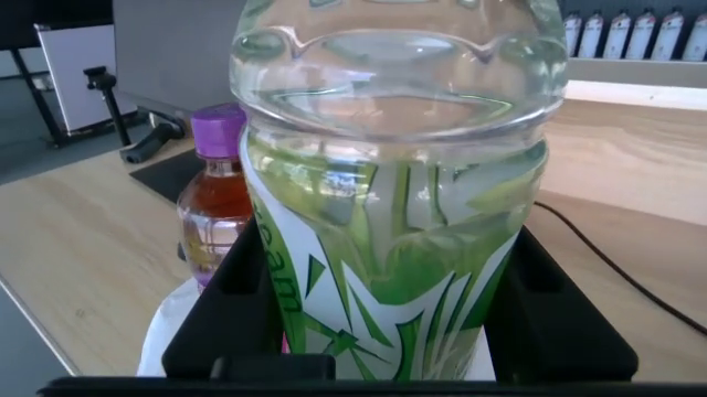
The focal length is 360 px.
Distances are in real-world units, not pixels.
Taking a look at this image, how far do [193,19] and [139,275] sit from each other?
0.336 metres

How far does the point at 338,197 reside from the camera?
0.066 m

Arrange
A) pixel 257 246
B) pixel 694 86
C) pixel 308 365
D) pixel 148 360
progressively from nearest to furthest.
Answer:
pixel 308 365
pixel 257 246
pixel 148 360
pixel 694 86

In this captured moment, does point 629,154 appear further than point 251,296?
Yes

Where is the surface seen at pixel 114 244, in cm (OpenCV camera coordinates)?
(-30.8, 5.7, 47.0)

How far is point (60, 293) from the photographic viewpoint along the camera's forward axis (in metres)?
0.392

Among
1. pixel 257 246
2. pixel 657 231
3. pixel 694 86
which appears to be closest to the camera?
pixel 257 246

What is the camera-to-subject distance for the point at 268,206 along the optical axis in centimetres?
7.2

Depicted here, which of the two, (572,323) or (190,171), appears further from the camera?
(190,171)

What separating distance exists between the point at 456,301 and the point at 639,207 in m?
0.503

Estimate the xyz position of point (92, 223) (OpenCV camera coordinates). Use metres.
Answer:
(-0.376, 0.033, 0.523)

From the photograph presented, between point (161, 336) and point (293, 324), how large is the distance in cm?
18.6

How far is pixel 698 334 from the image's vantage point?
0.977 ft

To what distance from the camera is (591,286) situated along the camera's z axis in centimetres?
35.0

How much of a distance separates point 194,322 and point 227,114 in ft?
0.304

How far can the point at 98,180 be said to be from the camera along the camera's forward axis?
2.168 feet

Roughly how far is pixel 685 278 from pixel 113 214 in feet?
2.337

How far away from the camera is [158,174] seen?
2.090 feet

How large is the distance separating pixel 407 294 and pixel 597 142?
1.579ft

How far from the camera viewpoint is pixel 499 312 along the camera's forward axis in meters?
0.085

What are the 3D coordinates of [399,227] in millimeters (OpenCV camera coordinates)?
(9, 5, 67)

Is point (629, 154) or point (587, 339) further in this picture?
point (629, 154)

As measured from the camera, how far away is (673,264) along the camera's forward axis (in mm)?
366
